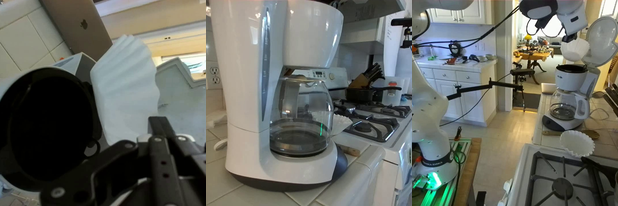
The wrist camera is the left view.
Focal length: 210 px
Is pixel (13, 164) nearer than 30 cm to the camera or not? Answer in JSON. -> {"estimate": true}
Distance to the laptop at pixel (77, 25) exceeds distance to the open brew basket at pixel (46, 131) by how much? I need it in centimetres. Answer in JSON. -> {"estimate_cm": 45.0}
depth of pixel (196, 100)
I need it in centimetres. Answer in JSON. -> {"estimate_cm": 33.7}
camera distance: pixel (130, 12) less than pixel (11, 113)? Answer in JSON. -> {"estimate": false}
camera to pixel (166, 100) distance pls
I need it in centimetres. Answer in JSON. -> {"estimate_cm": 36.3}
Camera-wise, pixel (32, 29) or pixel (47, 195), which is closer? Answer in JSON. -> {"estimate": "pixel (47, 195)"}
